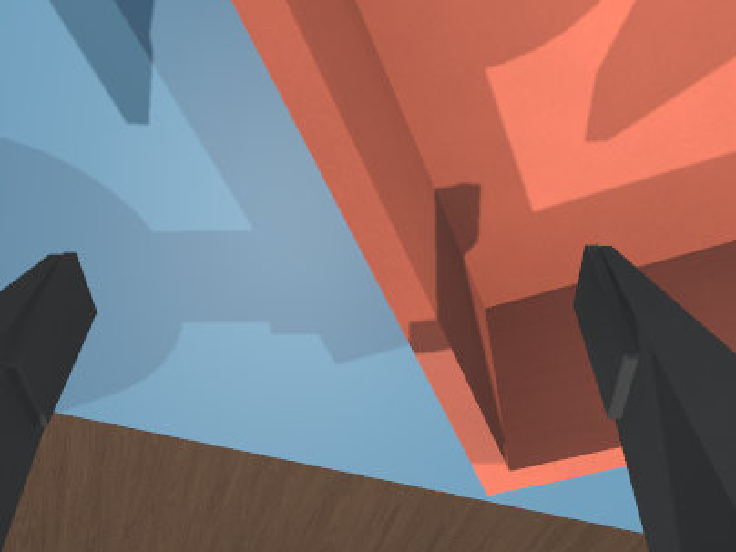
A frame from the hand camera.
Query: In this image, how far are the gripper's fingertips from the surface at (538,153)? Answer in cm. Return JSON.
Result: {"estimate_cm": 5.2}
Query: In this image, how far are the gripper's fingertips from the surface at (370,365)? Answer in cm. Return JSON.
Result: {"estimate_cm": 6.7}
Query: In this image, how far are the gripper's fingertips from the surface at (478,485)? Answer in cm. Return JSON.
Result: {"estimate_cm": 12.2}
